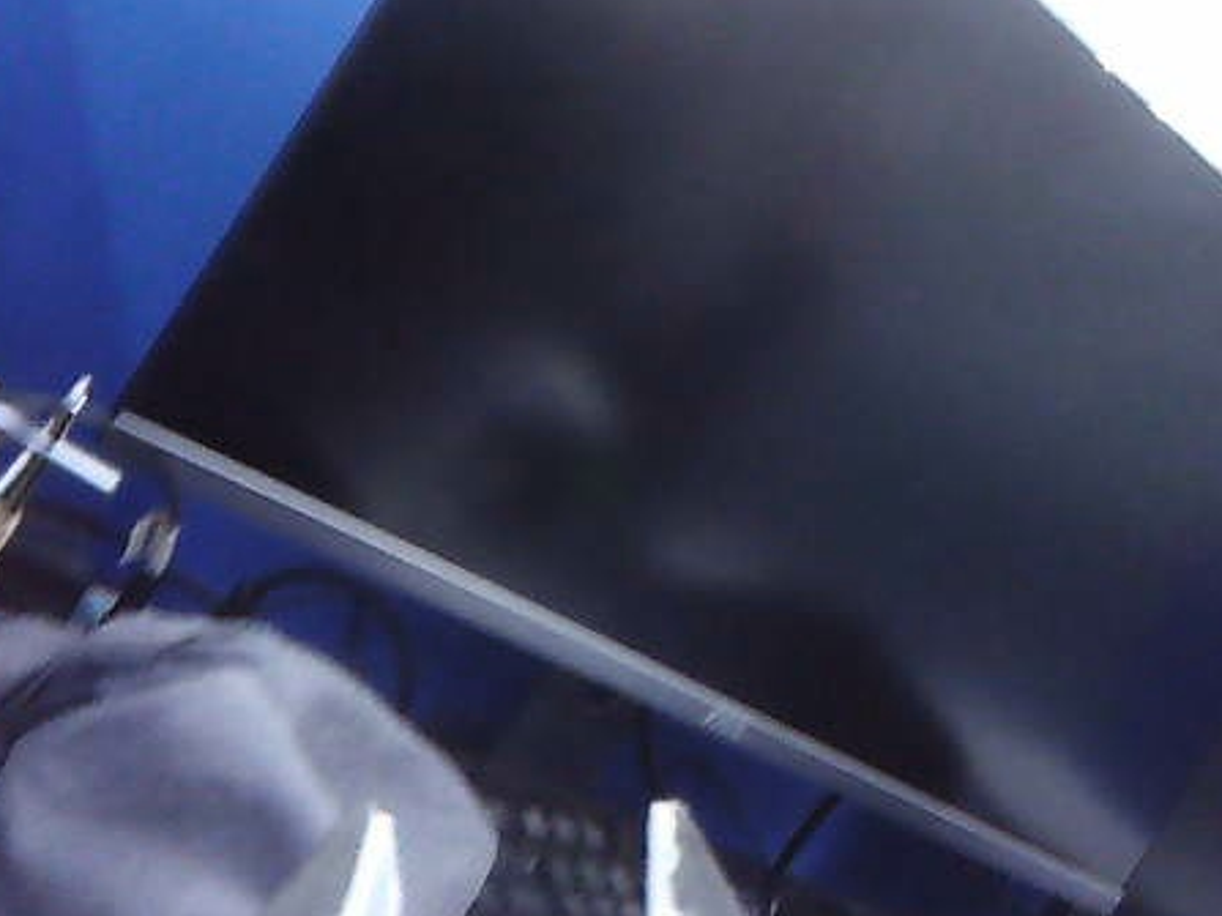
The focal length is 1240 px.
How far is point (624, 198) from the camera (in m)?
0.502
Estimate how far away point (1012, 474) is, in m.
0.609
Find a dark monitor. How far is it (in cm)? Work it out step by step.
Position in the image: (717, 302)
Endpoints: (604, 676), (1038, 3)
Size in pixels = √((1038 − 604)² + (676 − 3)²) = 801 px
Actual size ≈ 35.3 cm
Depth = focal length × actual size / size in pixels = 1240 × 35.3 / 801 = 54.6 cm
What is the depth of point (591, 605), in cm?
54.4
